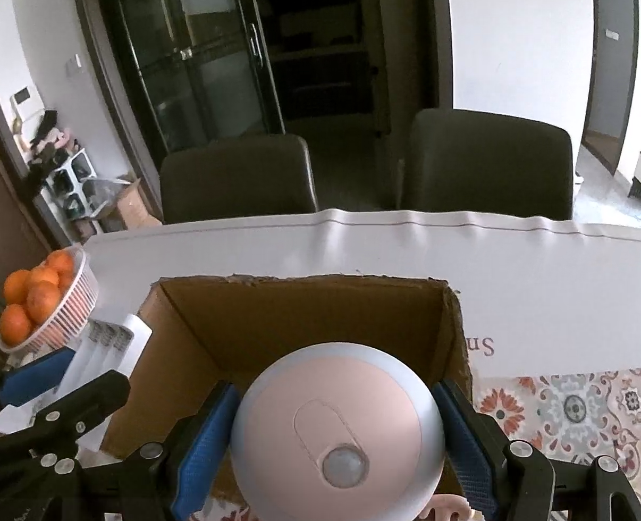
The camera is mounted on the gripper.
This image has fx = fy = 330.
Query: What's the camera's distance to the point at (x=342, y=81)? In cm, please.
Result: 235.5
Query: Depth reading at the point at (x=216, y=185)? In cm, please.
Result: 62.9
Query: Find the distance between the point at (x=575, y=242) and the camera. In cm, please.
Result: 41.1
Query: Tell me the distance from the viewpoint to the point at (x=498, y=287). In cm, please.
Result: 37.6
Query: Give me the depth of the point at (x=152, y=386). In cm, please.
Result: 23.1
